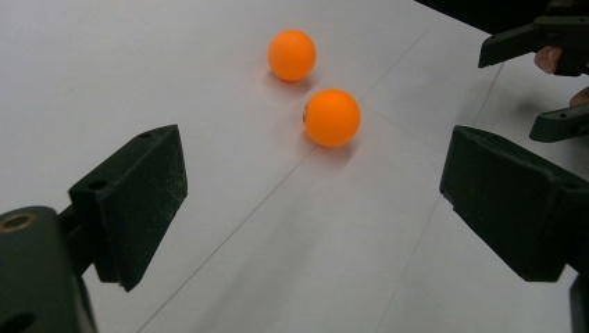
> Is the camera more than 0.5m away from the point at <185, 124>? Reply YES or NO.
NO
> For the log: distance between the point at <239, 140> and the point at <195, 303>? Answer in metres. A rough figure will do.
roughly 0.11m
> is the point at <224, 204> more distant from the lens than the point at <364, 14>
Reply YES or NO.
NO
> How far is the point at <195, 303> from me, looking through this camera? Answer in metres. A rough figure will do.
roughly 0.15m
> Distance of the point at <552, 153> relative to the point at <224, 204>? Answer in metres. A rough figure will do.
roughly 0.28m
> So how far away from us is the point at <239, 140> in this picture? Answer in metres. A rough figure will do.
roughly 0.21m
